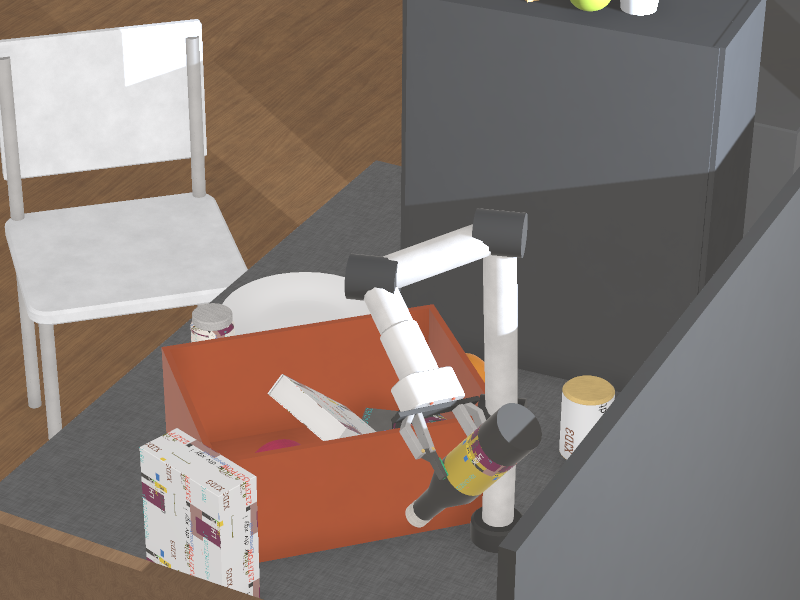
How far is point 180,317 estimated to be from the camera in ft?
16.61

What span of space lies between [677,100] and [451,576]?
722 mm

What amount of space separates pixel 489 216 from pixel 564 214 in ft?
1.88

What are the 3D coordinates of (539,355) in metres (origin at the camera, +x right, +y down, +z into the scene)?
(0.211, 0.084, 3.307)

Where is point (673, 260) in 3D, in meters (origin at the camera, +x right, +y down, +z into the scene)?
(0.391, -0.056, 3.135)

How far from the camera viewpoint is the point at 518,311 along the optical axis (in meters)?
3.28

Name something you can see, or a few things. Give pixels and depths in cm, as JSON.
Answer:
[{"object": "can", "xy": [582, 409], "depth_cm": 306.2}]

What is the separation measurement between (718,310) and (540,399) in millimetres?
608

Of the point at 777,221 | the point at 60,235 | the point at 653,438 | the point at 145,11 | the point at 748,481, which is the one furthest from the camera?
the point at 145,11

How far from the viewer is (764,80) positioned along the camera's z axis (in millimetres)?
4591

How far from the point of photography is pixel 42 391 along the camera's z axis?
4.79 meters

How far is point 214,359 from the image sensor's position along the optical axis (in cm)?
308.4

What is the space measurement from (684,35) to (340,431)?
715 millimetres

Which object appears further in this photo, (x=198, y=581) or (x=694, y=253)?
(x=694, y=253)

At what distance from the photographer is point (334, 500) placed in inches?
114.24

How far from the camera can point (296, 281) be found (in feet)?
11.56

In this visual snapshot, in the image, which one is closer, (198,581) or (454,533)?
(198,581)

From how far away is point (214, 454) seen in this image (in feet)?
9.13
